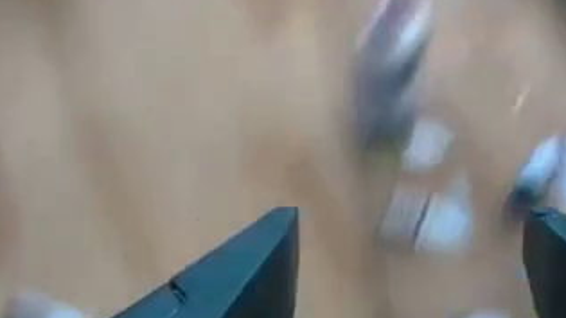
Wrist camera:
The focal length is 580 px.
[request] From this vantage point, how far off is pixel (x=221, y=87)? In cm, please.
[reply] 40.3
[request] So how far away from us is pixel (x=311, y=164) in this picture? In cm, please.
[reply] 37.4
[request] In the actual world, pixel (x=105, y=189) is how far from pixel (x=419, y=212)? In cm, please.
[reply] 19.5
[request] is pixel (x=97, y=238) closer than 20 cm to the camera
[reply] no
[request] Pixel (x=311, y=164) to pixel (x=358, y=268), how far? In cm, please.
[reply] 7.3
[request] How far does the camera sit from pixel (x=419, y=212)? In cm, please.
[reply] 35.4
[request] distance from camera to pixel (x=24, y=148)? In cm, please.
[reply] 39.9
